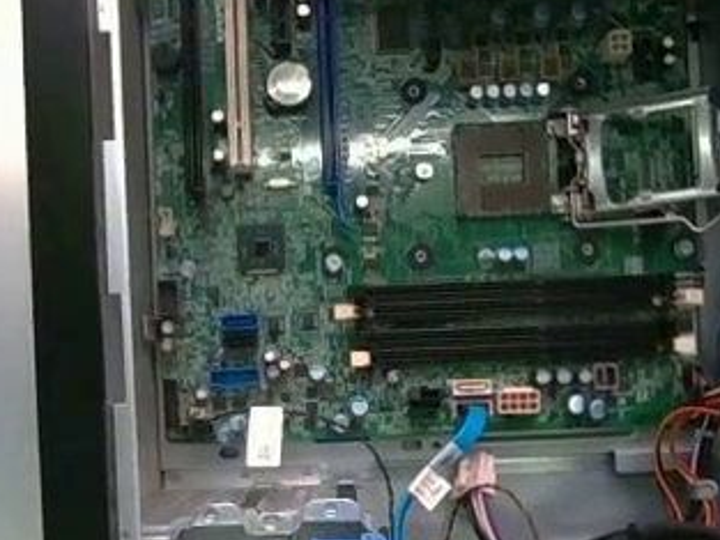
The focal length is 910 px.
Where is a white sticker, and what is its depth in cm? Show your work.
Position in the image: (263, 423)
Edges: (263, 468), (266, 408)
Apparent size = sqrt((266 - 263)^2 + (468 - 408)^2) = 60 px
Real size ≈ 2.4 cm
Distance from the camera = focal length * real size / apparent size = 910 * 2.4 / 60 = 36.4 cm
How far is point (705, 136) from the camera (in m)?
0.38
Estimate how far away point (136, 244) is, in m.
0.39
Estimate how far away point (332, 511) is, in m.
0.28
